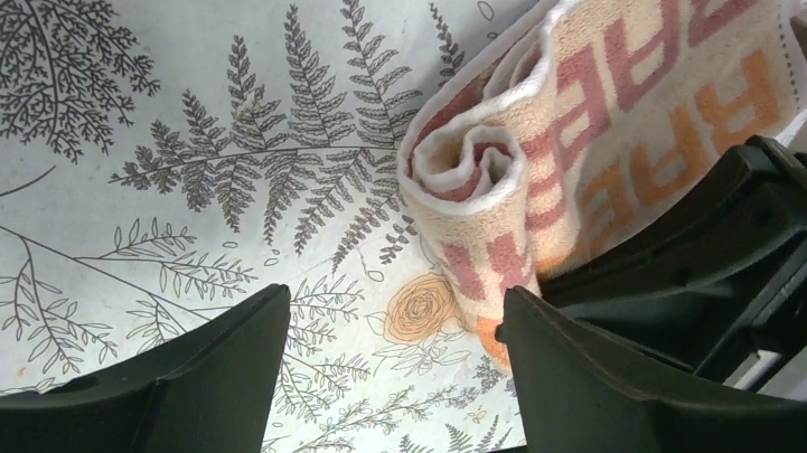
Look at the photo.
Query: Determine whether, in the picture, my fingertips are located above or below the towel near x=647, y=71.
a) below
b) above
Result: a
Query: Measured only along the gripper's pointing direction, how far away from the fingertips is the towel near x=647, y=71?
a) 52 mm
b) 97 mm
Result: b
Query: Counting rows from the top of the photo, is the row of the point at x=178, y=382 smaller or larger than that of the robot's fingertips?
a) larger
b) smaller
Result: a
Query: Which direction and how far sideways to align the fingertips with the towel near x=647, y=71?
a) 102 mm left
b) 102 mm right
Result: b
